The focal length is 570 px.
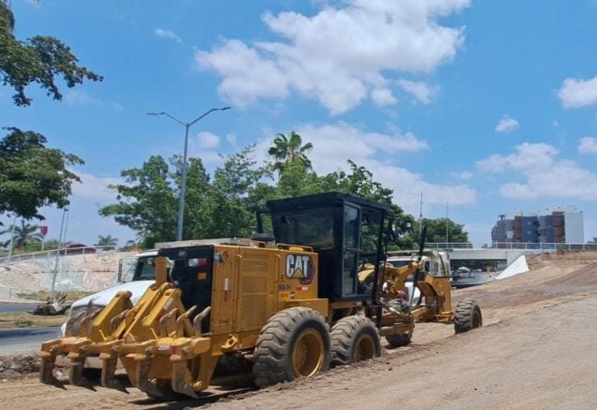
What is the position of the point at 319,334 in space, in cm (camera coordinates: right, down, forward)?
(31, 184, 811)

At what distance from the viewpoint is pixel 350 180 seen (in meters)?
38.1

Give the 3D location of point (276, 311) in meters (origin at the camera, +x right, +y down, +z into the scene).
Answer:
(-0.29, 1.53, 8.25)

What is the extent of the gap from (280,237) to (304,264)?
4.28 ft

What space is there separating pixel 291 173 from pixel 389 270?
25165 mm

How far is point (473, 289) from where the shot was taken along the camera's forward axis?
4157 cm

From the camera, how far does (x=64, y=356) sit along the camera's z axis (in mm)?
6908

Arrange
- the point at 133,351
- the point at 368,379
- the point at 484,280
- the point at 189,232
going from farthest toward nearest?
the point at 484,280, the point at 189,232, the point at 368,379, the point at 133,351

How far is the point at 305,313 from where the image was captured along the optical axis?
7.79 meters

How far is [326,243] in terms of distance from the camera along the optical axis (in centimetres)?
964

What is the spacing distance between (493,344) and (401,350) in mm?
1937

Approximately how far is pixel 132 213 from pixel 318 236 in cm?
2456

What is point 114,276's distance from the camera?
48232 mm

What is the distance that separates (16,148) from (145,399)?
17.9 meters

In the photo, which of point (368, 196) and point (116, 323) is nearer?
point (116, 323)

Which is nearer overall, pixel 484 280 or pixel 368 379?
pixel 368 379

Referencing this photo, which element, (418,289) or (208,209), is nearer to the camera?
(418,289)

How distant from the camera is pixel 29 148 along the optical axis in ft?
74.9

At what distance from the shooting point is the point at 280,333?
24.3 feet

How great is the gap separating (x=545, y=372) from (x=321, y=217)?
4.25 m

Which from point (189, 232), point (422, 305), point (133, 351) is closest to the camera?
point (133, 351)

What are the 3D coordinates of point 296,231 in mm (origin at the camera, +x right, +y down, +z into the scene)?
(-10, 458, 9944)

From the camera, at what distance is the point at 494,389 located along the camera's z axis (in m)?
6.82
